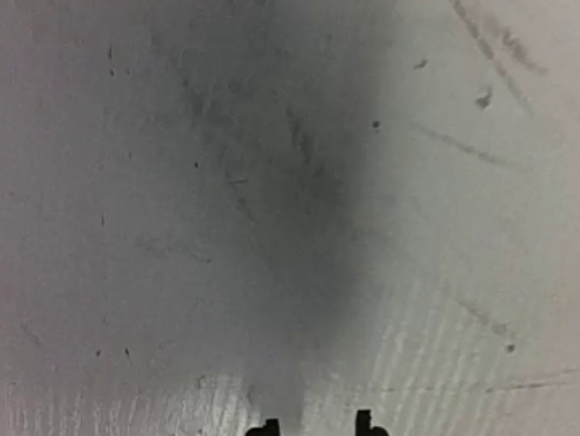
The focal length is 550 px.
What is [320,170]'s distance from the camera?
4.57 inches

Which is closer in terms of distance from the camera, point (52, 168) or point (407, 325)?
point (52, 168)

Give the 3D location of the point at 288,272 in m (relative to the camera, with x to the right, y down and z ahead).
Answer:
(0.000, 0.012, 0.119)

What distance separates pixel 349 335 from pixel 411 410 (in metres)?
0.03

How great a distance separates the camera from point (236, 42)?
0.354ft

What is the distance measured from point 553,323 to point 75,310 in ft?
0.39

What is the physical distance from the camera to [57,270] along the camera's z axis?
0.363 feet

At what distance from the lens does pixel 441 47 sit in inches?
4.52

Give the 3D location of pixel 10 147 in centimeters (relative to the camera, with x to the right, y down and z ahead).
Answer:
(-5.8, -1.4, 10.4)

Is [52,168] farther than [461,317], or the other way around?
[461,317]

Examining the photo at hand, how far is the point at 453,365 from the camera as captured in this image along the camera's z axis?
13.2 centimetres

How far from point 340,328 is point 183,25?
74 millimetres

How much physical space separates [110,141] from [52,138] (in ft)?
0.04

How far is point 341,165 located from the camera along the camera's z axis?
0.382 feet

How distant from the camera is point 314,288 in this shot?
121 mm

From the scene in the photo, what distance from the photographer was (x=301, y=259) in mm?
119

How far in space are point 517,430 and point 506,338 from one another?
0.105ft

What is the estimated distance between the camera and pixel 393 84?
0.12m

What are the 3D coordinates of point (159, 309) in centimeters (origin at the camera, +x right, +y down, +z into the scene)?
(-2.8, 2.0, 11.6)

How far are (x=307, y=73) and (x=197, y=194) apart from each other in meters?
0.03
